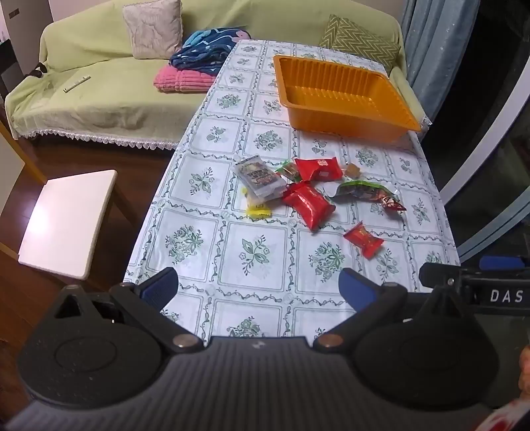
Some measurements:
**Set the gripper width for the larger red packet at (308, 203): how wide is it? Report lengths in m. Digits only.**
0.038

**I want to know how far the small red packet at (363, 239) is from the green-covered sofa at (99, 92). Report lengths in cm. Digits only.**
151.8

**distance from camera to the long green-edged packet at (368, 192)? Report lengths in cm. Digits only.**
33.2

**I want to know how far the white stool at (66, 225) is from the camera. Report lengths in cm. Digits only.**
65.0

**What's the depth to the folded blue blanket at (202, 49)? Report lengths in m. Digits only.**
0.926

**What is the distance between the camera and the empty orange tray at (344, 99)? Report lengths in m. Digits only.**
0.499

